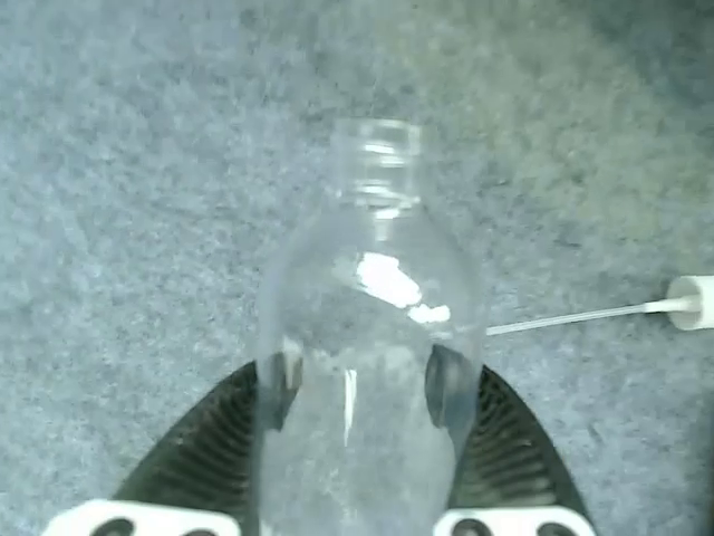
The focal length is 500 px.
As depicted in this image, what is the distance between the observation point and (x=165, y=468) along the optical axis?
83mm

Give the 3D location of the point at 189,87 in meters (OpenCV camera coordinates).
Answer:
(-0.078, -0.078, 0.217)

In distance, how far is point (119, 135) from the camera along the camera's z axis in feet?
0.716

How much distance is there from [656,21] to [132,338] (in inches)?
10.51

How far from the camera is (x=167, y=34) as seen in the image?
0.215 meters

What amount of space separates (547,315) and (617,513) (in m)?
0.098

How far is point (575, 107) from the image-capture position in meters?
0.219

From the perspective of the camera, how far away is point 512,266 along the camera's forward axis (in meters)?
0.224

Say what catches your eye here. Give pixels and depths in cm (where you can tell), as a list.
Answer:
- grey carpet (135, 166): 21.9 cm
- clear bottle (375, 279)

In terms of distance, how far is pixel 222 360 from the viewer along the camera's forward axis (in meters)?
0.226

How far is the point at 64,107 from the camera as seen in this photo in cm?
21.7

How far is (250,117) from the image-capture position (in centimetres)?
21.8

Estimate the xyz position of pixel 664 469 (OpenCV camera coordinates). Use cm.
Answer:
(13.4, 9.2, 23.0)

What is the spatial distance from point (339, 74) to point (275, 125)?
3.6cm

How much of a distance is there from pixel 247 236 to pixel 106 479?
12.8 centimetres
